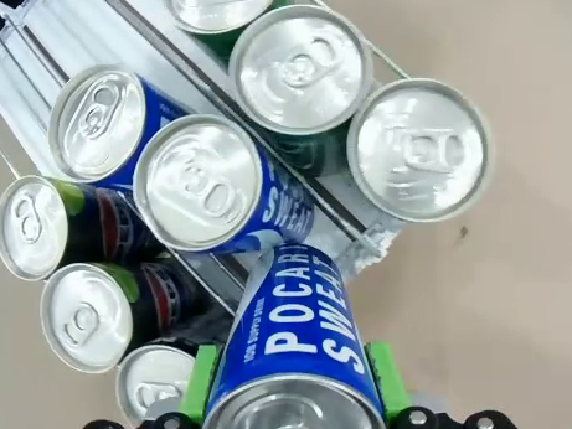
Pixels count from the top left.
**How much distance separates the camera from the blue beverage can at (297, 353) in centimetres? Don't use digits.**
ten centimetres

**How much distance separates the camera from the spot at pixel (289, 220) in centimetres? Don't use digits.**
twenty-one centimetres

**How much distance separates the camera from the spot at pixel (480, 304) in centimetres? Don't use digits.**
twenty-eight centimetres

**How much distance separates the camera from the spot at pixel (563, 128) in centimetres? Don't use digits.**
twenty-seven centimetres

